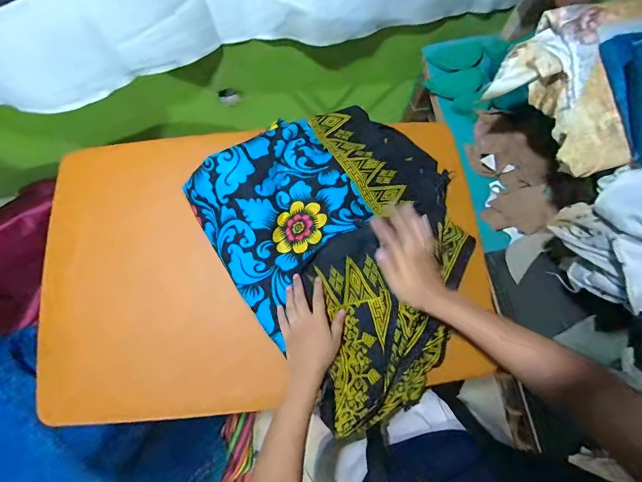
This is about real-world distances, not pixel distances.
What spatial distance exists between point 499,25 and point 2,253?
59.96 inches

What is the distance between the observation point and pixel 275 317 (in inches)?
21.93

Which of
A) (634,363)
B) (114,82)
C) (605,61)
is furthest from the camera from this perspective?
(114,82)

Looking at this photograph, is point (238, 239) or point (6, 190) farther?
point (6, 190)

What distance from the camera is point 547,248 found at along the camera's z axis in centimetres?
70.7

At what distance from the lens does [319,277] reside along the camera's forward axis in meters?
0.558

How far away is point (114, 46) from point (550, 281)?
100.0cm

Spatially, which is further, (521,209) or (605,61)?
(521,209)

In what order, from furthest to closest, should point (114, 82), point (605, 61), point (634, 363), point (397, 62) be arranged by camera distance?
point (397, 62)
point (114, 82)
point (634, 363)
point (605, 61)

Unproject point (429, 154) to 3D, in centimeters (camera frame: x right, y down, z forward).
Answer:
(20.7, -16.4, 66.5)

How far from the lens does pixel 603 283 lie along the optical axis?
491 millimetres

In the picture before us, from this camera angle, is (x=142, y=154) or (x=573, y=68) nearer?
(x=573, y=68)

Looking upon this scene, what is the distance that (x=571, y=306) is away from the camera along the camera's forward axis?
683mm

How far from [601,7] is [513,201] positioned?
353 millimetres

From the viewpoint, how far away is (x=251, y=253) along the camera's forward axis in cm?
55.9

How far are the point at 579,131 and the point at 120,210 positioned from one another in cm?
76.9

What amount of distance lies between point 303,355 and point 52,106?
81.3 cm

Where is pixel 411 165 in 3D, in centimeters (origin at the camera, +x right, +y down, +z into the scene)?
(16.7, -14.0, 64.8)

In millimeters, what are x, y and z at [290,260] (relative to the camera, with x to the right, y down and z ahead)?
(-50, 32, 574)

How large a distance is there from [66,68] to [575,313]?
1.151 meters

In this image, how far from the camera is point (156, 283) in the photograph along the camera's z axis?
27.41 inches

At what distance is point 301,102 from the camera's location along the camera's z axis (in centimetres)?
104.4

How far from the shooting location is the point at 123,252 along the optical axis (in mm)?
667
